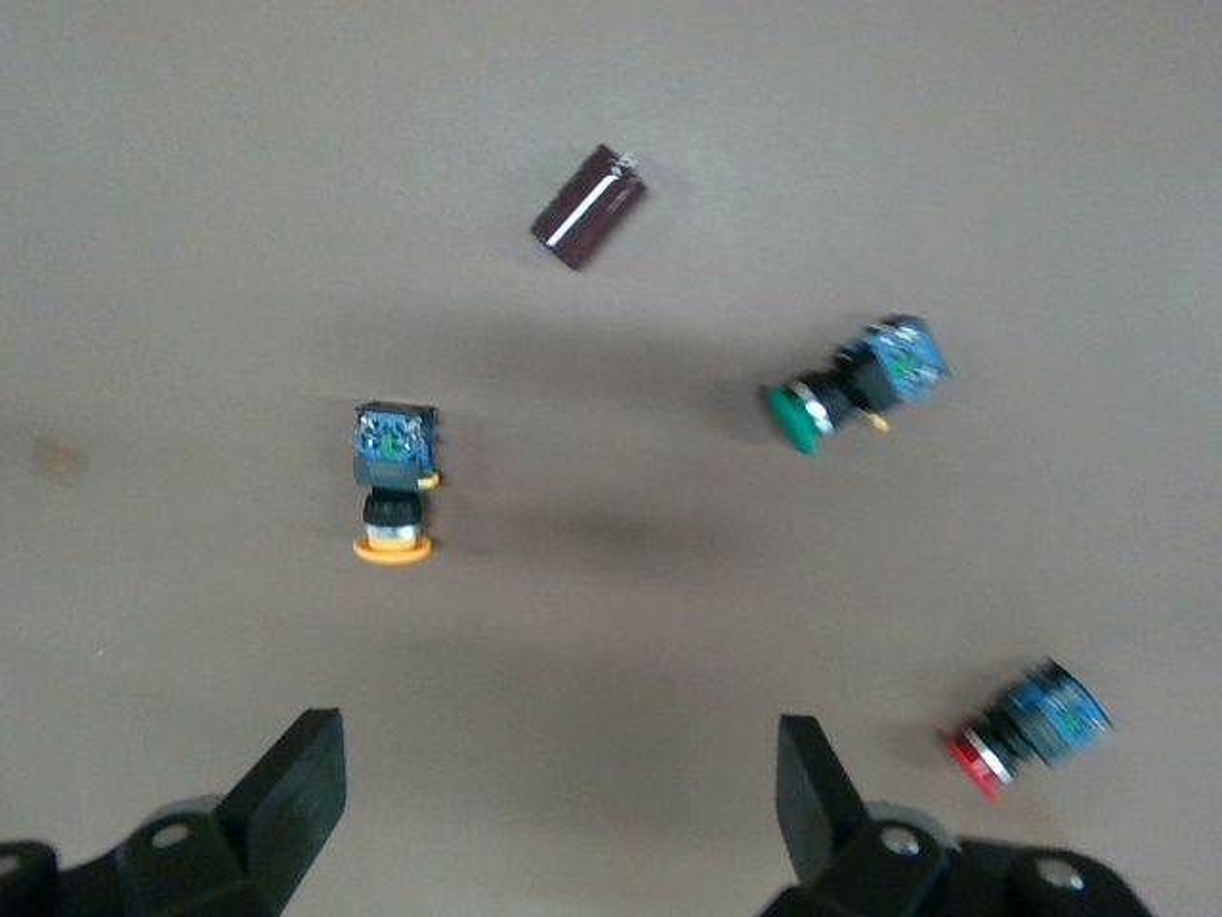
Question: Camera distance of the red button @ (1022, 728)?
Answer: 39.7cm

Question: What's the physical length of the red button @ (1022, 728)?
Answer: 7.8cm

